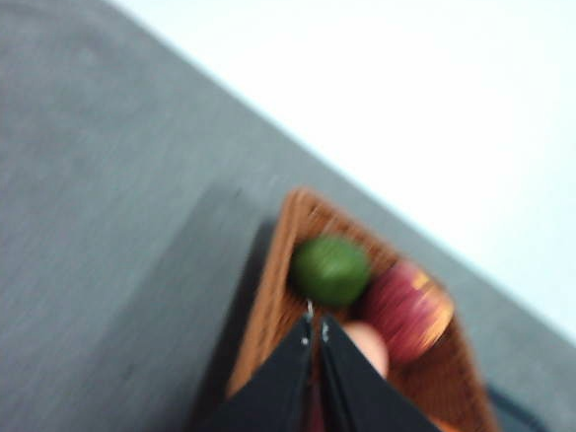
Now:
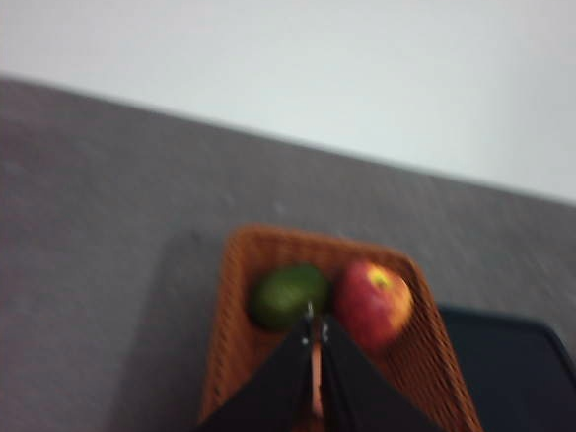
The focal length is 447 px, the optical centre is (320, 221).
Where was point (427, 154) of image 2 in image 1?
[448, 231]
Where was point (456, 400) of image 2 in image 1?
[485, 422]
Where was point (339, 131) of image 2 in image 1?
[379, 177]
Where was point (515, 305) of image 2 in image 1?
[513, 389]
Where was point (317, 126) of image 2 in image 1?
[361, 164]
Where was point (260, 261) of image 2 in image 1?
[306, 229]
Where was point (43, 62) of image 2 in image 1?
[143, 3]
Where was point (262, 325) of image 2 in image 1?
[298, 283]
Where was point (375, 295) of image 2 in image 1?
[422, 293]
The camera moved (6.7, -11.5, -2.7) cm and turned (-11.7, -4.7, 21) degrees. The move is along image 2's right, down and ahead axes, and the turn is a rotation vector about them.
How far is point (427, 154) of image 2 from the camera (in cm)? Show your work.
Match in image 1: (448, 231)
Lens distortion: small
Without the rotation = (448, 231) rotated by (11.7, 4.7, -21) degrees = (470, 83)
Shift in y = 83 - 154 = -71 px
Pixels from centre = 83 - 221 = -138 px
Depth = (focal length * move down - pixels from centre * move ahead) / shift = (447 * (-11.5) - (-138) * (-2.7)) / (-71) = (-5140.5 - 372.6) / (-71) = -5513.1 / (-71) = 77.6 cm
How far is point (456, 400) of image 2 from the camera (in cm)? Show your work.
Match in image 1: (485, 422)
Lens distortion: small
Without the rotation = (485, 422) rotated by (11.7, 4.7, -21) degrees = (562, 252)
Shift in y = 252 - 400 = -148 px
Pixels from centre = 252 - 221 = 31 px
Depth = (focal length * move down - pixels from centre * move ahead) / shift = (447 * (-11.5) - 31 * (-2.7)) / (-148) = (-5140.5 - (-83.7)) / (-148) = -5056.8 / (-148) = 34.2 cm
